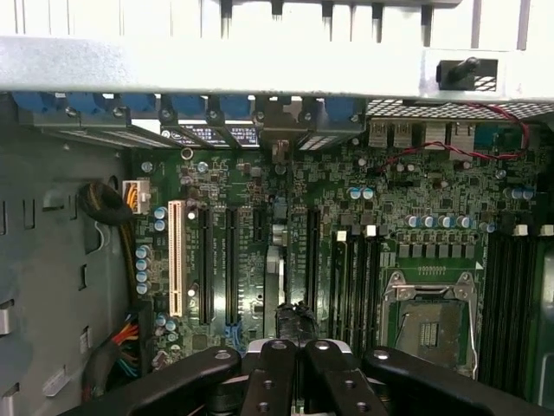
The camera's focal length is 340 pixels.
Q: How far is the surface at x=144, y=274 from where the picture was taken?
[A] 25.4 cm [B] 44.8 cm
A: [A] 25.4 cm
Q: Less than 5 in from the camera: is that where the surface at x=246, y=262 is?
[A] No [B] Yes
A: [A] No
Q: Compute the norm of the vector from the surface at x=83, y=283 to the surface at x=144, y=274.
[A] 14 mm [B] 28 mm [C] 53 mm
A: [C] 53 mm
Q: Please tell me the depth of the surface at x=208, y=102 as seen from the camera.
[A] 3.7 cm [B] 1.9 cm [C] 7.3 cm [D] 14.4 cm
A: [D] 14.4 cm
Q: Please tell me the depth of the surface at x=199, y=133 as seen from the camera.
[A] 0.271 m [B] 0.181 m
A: [B] 0.181 m
